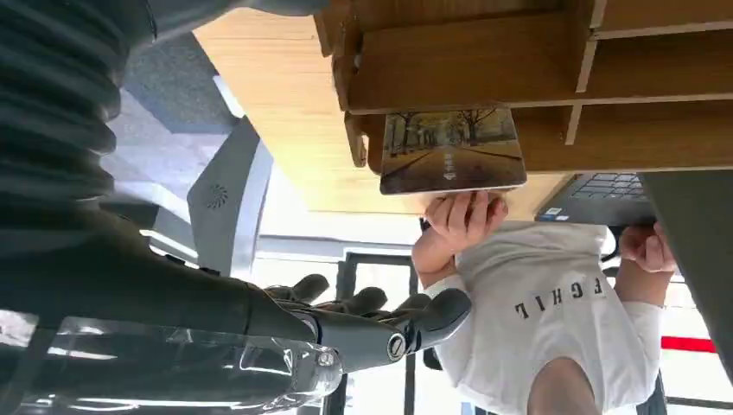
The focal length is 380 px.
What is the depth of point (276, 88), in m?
0.350
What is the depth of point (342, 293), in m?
3.928
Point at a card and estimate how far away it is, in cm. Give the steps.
Pixel: (451, 150)
Edge pixels: (383, 154), (519, 146)
Span in pixels = √((519 − 383)² + (154 − 146)²) = 136 px
True span ≈ 5.4 cm
Depth = focal length × true span / span in pixels = 380 × 5.4 / 136 = 15.1 cm
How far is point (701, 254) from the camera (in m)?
0.279
